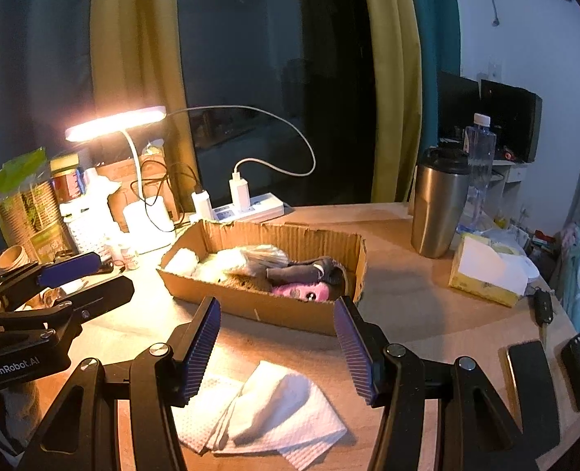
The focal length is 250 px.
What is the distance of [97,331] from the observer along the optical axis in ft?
0.905

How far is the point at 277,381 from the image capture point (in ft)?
0.697

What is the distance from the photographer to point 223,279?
341 millimetres

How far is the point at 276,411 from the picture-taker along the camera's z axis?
0.647 feet

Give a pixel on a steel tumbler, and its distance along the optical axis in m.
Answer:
[439, 208], 0.327 m

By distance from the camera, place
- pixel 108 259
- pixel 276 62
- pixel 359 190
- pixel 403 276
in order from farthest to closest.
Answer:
1. pixel 359 190
2. pixel 276 62
3. pixel 108 259
4. pixel 403 276

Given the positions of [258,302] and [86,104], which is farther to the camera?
[86,104]

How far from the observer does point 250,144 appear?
2.724ft

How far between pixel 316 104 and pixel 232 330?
863 millimetres

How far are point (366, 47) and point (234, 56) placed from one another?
1.776 ft

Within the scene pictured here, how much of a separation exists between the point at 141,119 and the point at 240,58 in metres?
0.600

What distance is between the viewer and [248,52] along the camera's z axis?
70.4 cm

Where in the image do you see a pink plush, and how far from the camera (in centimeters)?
(301, 290), 29.8 centimeters

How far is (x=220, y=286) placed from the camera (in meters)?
0.268

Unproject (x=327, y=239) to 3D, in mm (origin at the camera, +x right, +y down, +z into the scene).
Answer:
(53, 5, 351)

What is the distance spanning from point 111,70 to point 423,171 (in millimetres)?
676

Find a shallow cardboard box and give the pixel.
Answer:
[281,233]

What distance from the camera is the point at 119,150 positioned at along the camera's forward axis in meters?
0.501

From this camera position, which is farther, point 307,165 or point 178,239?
point 307,165

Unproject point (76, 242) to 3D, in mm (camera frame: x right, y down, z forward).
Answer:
(-409, 14, 357)
